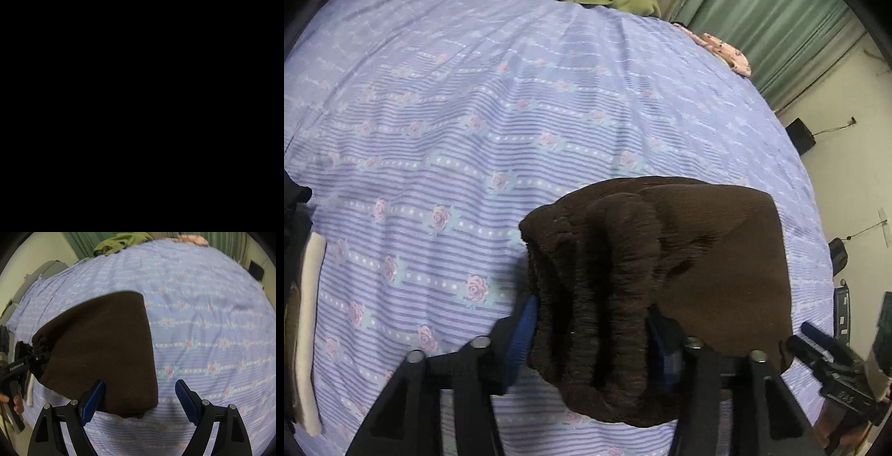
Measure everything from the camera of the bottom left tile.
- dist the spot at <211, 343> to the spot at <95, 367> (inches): 8.3
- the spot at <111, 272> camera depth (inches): 13.9
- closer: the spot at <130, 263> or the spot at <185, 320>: spot at <185, 320>
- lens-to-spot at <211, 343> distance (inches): 7.1
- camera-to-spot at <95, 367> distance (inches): 5.0
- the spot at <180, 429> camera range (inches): 5.5
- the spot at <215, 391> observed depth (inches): 5.7
